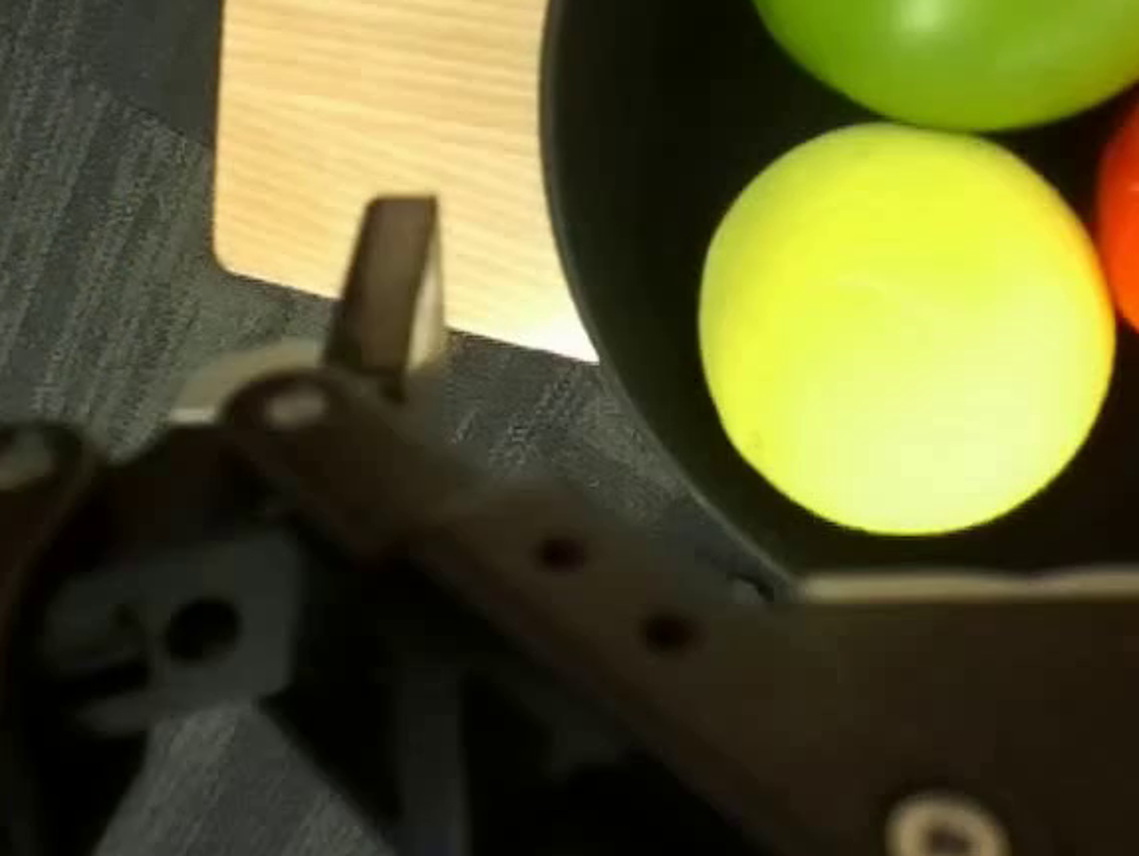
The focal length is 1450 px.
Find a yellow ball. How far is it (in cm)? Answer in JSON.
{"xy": [909, 328], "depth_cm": 18.8}
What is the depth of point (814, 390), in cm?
19.3
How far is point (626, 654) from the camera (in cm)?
7.9
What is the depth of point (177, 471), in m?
0.107
